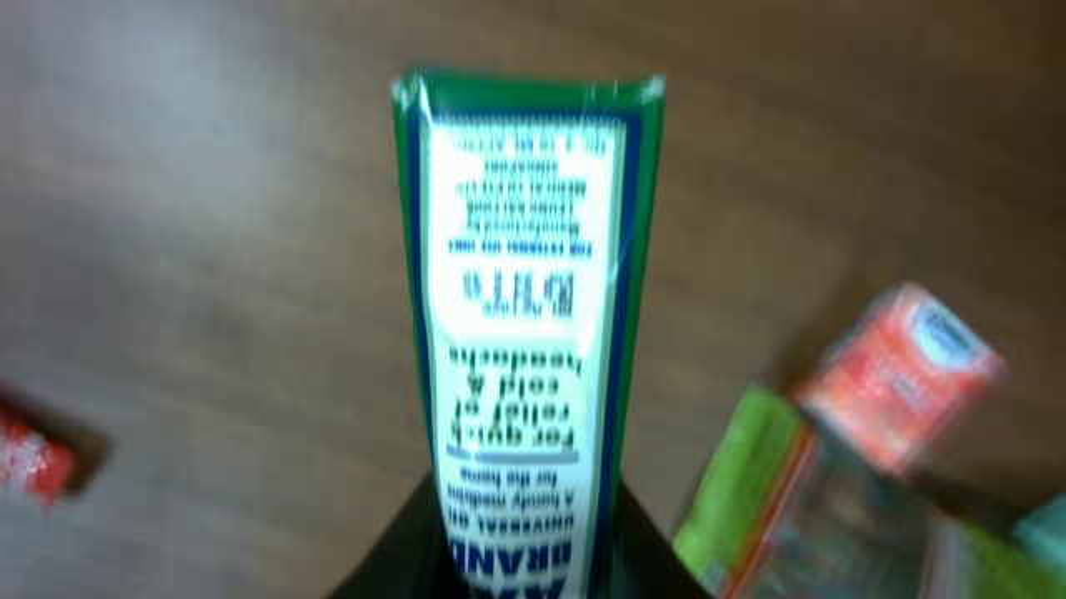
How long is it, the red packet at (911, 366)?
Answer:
Approximately 8 centimetres.
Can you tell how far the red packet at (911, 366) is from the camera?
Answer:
25 centimetres.
